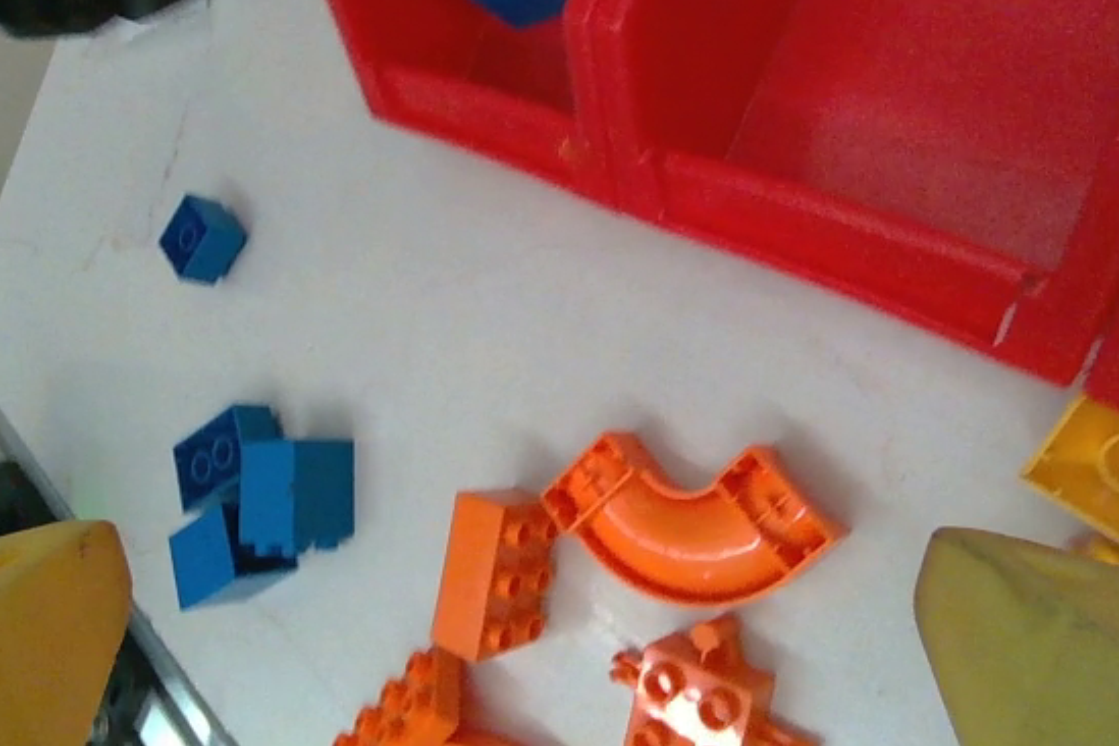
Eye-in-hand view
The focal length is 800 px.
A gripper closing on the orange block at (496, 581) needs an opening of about 4 cm.
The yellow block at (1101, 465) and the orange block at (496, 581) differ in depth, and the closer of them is the yellow block.
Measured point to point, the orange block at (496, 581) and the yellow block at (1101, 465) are 16 cm apart.
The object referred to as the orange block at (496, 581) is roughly 5 cm long.
